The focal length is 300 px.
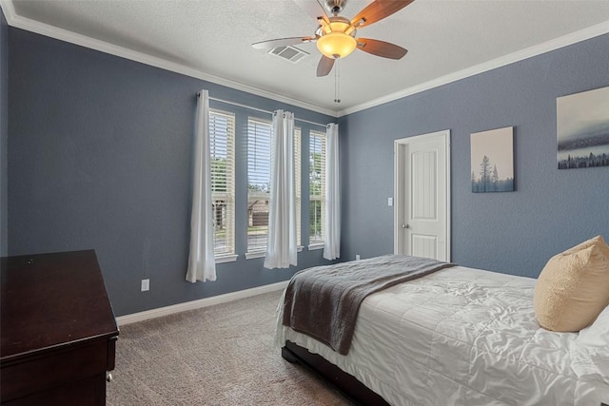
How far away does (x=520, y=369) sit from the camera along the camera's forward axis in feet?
3.75

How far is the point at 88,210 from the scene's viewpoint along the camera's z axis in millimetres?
2836

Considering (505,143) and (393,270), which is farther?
(505,143)

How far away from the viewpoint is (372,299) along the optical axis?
1.79 metres

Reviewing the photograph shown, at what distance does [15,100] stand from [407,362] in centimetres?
350

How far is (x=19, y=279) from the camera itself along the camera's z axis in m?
1.32

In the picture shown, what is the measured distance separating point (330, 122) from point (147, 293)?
11.7 feet

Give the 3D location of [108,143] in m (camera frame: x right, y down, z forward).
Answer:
(-1.92, -0.59, 2.93)

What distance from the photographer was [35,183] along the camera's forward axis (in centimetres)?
258

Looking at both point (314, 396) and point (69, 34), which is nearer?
point (314, 396)

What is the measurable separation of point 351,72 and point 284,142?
1238 millimetres

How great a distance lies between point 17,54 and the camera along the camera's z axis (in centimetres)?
251

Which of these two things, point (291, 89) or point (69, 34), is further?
point (291, 89)

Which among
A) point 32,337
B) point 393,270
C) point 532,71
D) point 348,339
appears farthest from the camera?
point 532,71

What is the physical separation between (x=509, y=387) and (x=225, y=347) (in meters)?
2.09

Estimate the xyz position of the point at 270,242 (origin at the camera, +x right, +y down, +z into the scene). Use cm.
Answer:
(-45, 54, 402)

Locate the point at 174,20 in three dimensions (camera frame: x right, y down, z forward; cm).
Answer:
(-108, -152, 249)

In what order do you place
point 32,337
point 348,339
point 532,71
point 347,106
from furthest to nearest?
1. point 347,106
2. point 532,71
3. point 348,339
4. point 32,337

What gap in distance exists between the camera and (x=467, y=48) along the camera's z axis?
116 inches

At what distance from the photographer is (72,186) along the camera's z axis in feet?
9.03

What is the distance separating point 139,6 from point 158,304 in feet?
9.17

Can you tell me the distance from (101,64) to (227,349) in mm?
2913

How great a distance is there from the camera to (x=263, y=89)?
4039mm
